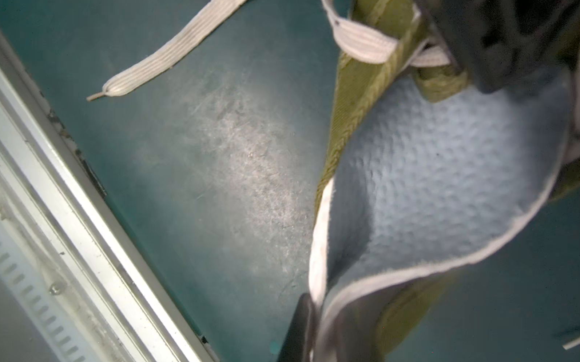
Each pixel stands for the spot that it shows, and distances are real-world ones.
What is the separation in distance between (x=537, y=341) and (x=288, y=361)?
0.22 m

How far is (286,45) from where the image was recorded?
0.17m

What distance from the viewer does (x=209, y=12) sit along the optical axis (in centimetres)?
17.3

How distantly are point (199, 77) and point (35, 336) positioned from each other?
28.8cm

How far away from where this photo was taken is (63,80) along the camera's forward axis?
0.21 m

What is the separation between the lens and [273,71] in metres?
0.17

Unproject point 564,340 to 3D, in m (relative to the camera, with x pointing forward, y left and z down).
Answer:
(0.161, -0.199, 0.108)

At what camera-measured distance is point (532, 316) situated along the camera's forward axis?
0.534 ft

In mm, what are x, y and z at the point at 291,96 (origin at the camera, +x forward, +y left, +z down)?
(171, -2, -56)

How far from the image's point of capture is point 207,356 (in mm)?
233

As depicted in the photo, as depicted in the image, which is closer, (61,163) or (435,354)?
(435,354)

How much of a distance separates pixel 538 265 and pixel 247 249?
0.695 ft

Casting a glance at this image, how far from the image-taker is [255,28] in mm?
168

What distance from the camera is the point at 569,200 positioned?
0.14 meters

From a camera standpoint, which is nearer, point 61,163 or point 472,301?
point 472,301

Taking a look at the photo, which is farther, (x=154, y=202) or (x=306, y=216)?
(x=154, y=202)

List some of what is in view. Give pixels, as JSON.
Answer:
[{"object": "bowed insole", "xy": [434, 183]}]

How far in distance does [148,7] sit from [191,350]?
0.26m
